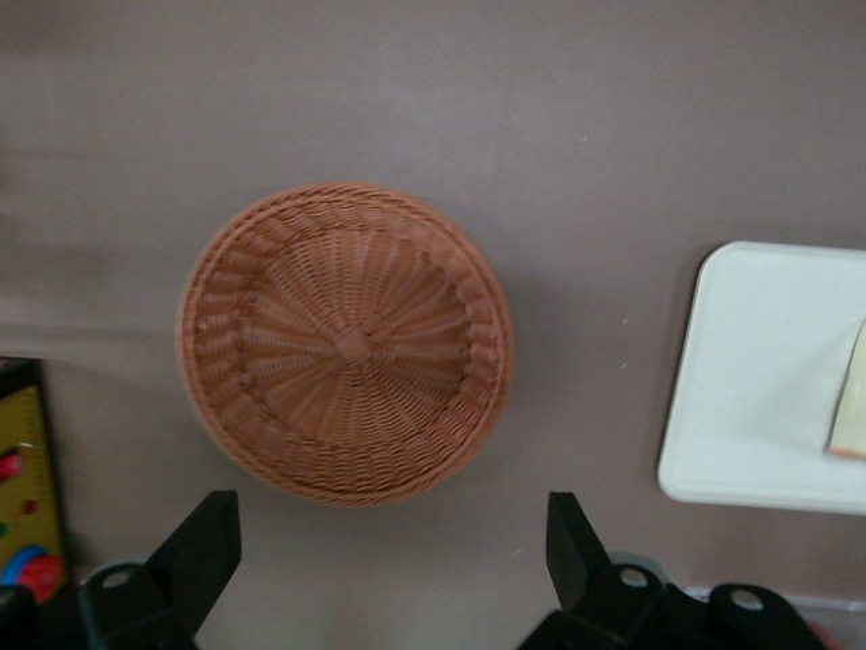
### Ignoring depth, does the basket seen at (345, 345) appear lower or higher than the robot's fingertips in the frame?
Higher

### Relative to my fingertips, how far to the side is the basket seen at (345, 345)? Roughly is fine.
Left 7 centimeters

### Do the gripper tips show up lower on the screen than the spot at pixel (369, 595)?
No

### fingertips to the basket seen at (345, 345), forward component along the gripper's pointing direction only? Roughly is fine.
Approx. 34 centimeters

